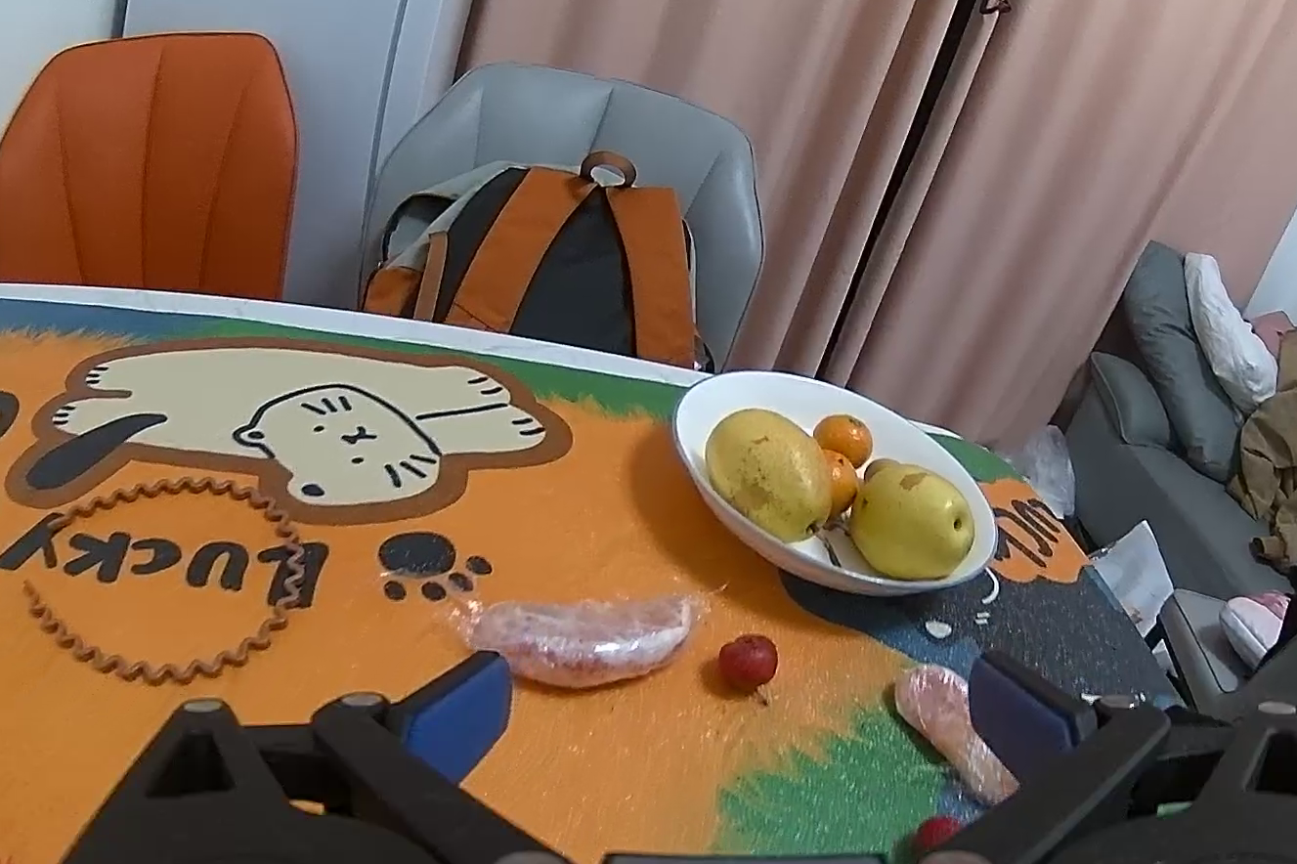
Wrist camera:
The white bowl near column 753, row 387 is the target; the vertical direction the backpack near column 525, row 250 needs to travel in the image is down.
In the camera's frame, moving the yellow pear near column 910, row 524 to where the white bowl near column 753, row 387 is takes 7.9 cm to the left, 8.4 cm up and 10.8 cm forward.
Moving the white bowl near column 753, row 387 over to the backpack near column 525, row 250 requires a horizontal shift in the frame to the left.
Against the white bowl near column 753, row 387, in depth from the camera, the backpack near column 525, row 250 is farther.
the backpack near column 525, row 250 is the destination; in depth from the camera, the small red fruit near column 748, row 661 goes farther
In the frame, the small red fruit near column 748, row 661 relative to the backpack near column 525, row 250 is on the right.
